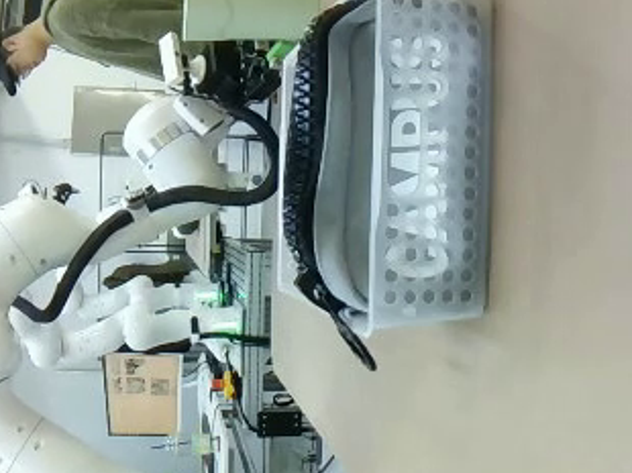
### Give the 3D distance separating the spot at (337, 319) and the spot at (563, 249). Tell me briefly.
16 centimeters or so.

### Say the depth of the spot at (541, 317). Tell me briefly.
36 centimeters from the camera.

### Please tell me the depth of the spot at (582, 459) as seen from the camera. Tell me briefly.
Roughly 32 centimeters from the viewpoint.

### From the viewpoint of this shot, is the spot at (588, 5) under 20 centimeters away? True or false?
False

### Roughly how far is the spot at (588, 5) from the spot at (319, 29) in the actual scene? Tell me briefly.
~17 centimeters

